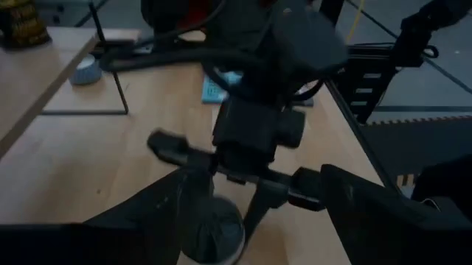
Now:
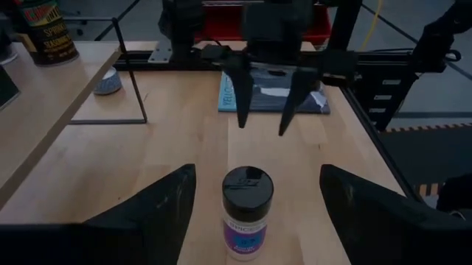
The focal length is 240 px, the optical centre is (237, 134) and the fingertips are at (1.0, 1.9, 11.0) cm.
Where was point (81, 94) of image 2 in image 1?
[54, 83]
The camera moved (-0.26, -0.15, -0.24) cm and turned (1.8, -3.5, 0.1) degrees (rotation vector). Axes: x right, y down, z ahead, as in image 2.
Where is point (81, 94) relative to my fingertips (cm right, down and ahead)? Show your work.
Match in image 1: (54, 83)
Lens distortion: small
Without the rotation = (54, 83) rotated by (-1.8, 3.5, -0.1) degrees = (77, 93)
Parallax in x = 77 - 81 = -4 px, too small to triangulate
Depth: about 24.6 cm
Right of the camera: about -16.3 cm
Down from the camera: about -4.2 cm
From the fingertips = (right, down, depth) - fingertips = (-16.3, -4.2, 24.6) - (1.0, 1.9, 11.0) = (-17.3, -6.1, 13.6) cm
If I closed now, would that point be between the fingertips? no
